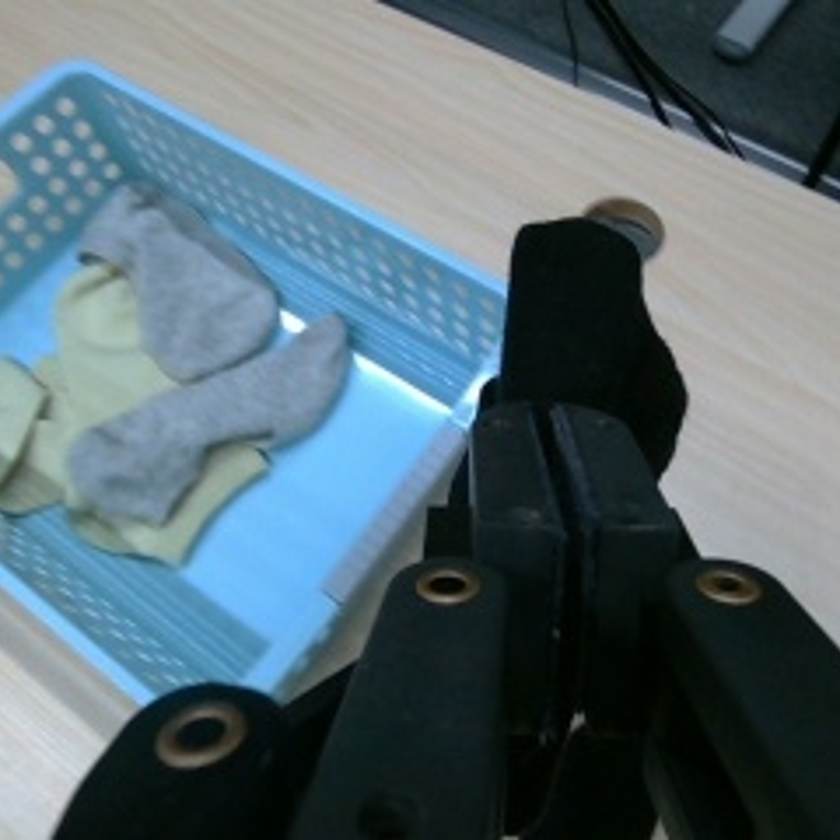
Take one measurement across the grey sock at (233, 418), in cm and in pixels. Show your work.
True size ≈ 14.1 cm
Opposite edges: (84, 497), (347, 359)
Size in pixels = √((347 - 84)² + (497 - 359)²) = 297 px
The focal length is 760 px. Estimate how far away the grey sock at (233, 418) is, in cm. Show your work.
Depth = focal length · true size / size in pixels = 760 · 14.1 / 297 = 36.1 cm
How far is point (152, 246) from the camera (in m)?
0.42
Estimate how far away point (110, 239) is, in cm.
42.0
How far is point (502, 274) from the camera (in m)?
0.42
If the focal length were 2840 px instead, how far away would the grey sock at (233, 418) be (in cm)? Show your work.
Depth = focal length · true size / size in pixels = 2840 · 14.1 / 297 = 134.8 cm
